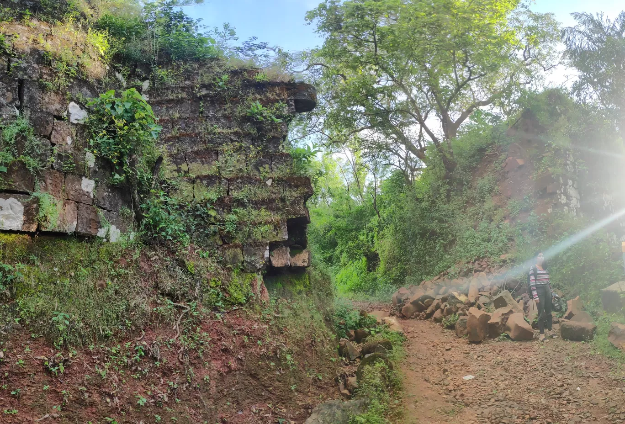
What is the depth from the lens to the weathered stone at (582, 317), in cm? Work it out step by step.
Edges: (569, 319), (593, 321)
Actual span across the view ≈ 37.9 cm
Span in the image = √((593 - 569)² + (321 - 319)²) = 24 px
Focal length ≈ 450 px
Distance from the camera = focal length · actual span / span in the image = 450 · 37.9 / 24 = 710.6 cm
